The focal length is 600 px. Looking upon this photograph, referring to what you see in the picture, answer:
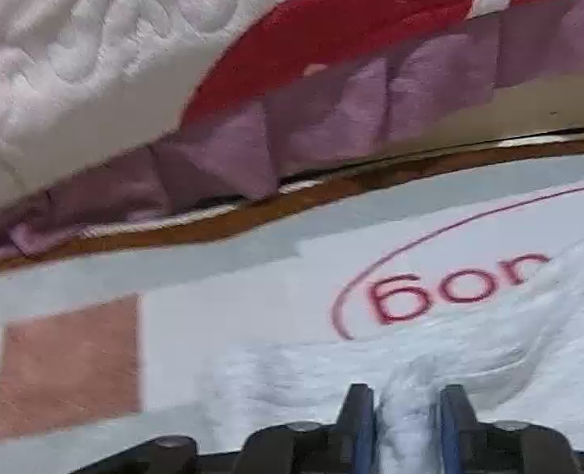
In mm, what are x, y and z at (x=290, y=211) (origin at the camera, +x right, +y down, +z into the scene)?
(-1, -12, 297)

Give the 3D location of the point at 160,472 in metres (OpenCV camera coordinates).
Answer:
(-0.021, 0.035, 0.086)

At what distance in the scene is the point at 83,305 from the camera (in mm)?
262

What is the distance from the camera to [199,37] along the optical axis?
258 mm

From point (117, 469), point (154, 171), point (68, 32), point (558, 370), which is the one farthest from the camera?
point (154, 171)

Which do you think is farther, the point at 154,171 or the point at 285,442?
the point at 154,171

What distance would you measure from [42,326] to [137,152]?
0.310 feet

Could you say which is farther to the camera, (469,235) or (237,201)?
(237,201)

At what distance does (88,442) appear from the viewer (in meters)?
0.203

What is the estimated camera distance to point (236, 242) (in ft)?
0.930

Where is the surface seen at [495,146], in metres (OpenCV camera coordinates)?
(0.111, -0.051, 0.319)

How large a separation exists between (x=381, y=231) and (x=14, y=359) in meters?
0.176

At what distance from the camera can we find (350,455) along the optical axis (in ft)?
0.329

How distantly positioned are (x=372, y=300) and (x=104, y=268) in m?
0.130

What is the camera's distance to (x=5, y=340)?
0.251 m

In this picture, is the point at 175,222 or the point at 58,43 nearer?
the point at 58,43

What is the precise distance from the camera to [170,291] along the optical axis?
26.2cm

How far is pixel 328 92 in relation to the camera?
286 mm

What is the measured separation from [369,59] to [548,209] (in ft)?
0.371

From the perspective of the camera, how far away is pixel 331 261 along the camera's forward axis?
10.38 inches

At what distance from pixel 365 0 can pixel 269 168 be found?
0.094 metres

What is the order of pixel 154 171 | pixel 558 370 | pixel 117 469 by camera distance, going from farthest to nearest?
pixel 154 171, pixel 558 370, pixel 117 469

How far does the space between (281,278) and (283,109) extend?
0.275 ft
